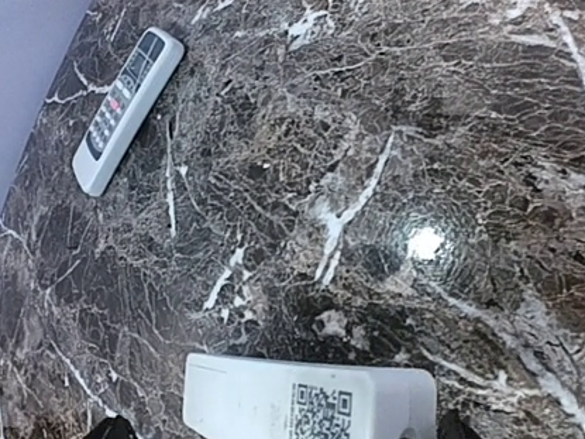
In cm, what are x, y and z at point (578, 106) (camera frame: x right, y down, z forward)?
(10.4, -4.0, 15.1)

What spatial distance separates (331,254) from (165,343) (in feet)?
0.387

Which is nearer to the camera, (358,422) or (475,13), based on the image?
(358,422)

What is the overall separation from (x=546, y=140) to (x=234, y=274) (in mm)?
156

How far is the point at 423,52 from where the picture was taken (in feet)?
0.655

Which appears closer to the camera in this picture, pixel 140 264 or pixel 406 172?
pixel 406 172

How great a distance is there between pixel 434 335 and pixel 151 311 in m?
0.174

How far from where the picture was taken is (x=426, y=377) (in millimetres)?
99

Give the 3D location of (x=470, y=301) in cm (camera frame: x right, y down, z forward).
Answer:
(6.3, 2.9, 16.2)

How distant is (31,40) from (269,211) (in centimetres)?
48.0

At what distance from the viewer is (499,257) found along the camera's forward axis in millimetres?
159

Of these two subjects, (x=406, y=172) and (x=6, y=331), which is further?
(x=6, y=331)

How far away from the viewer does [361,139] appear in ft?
0.690

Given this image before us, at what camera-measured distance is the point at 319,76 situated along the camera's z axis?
0.237 metres

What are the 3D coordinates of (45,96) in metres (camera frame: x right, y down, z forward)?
(-0.299, -0.147, 0.521)

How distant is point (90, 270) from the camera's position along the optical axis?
336 mm

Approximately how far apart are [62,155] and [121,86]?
0.438 ft

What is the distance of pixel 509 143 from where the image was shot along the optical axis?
0.166 meters

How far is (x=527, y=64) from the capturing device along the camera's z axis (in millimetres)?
167

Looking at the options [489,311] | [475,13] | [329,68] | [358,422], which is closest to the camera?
[358,422]

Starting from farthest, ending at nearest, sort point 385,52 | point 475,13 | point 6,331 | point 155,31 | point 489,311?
point 6,331, point 155,31, point 385,52, point 475,13, point 489,311

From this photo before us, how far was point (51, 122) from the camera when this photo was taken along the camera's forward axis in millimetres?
480
